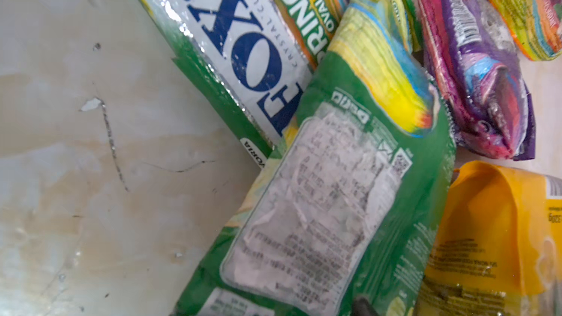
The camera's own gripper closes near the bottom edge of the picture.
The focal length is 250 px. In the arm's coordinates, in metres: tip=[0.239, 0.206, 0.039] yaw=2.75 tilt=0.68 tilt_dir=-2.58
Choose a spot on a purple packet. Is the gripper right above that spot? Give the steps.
Purple packet: at (476, 71)
Spot straight below the gripper: (249, 282)
Offset right in the image ~ 0.118 m
Offset up in the image ~ 0.104 m
Image right, in the arm's axes = (cos(yaw), sin(yaw)) = (cos(2.75), sin(2.75)) = (-0.924, 0.382)
Image up, in the arm's axes = (-sin(yaw), cos(yaw)) = (-0.382, -0.924)
Move = offset right * image right + offset up * image up = 0.118 * (-0.924, 0.382) + 0.104 * (-0.382, -0.924) = (-0.149, -0.051) m
Target = tip + move = (0.239, 0.206) + (-0.149, -0.051) = (0.090, 0.155) m
Distance to move = sqrt((-0.149)**2 + (-0.051)**2) = 0.157 m
Lined up (within 0.02 m)? 0.157 >= 0.02, so no
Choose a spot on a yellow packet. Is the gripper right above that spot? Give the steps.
Yellow packet: at (514, 273)
Spot straight below the gripper: (249, 282)
Offset right in the image ~ 0.122 m
Offset up in the image ~ 0.003 m
Image right, in the arm's axes = (cos(yaw), sin(yaw)) = (cos(2.75), sin(2.75)) = (-0.924, 0.382)
Image up, in the arm's axes = (-sin(yaw), cos(yaw)) = (-0.382, -0.924)
Move = offset right * image right + offset up * image up = 0.122 * (-0.924, 0.382) + 0.003 * (-0.382, -0.924) = (-0.114, 0.044) m
Target = tip + move = (0.239, 0.206) + (-0.114, 0.044) = (0.125, 0.250) m
Distance to move = sqrt((-0.114)**2 + 0.044**2) = 0.122 m
Lined up (within 0.02 m)? 0.122 >= 0.02, so no
